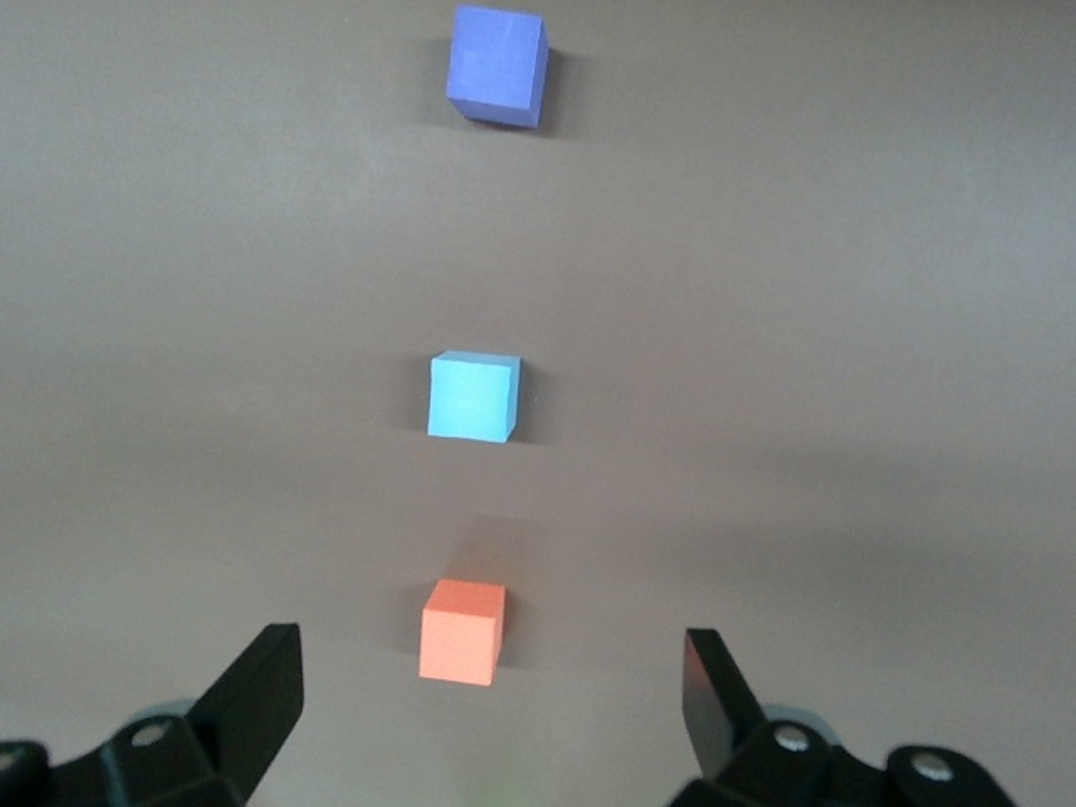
If y coordinates were measured upward from the bottom edge of the photo, which of the orange block at column 464, row 612 or the blue block at column 473, row 385 would have the smaller y?
the orange block

A curtain is raised over the photo from its bottom edge. Which of the blue block at column 473, row 385 or the orange block at column 464, row 612 gets covered first?
the orange block

